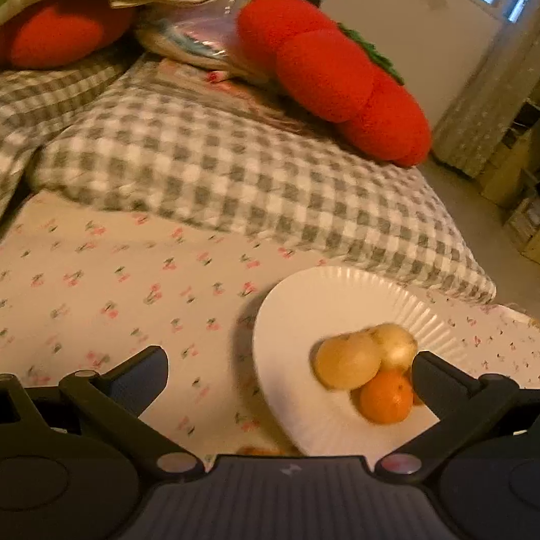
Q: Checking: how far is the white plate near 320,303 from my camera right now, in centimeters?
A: 32.6 centimeters
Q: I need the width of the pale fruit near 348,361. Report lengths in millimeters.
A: 53 millimeters
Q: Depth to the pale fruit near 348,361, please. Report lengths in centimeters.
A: 27.0 centimeters
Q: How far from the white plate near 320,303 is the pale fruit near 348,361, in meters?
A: 0.070 meters
